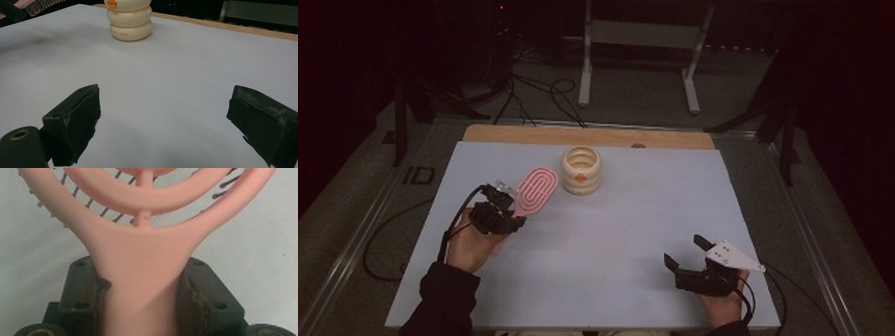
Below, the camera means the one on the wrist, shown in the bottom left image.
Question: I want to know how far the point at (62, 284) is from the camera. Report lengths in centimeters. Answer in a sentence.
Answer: From where the picture was taken, the point at (62, 284) is about 17.3 centimeters away.

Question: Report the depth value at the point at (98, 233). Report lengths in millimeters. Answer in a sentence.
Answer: The distance between the lens and the point at (98, 233) is 72 millimeters.

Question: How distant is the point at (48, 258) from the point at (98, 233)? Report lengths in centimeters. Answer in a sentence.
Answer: The actual distance between the point at (98, 233) and the point at (48, 258) is close to 11.3 centimeters.

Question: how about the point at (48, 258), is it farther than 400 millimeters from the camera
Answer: No.

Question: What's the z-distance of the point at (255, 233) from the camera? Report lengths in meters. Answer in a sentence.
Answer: The point at (255, 233) is at a depth of 0.198 meters.

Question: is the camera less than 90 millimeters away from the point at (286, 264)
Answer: No.

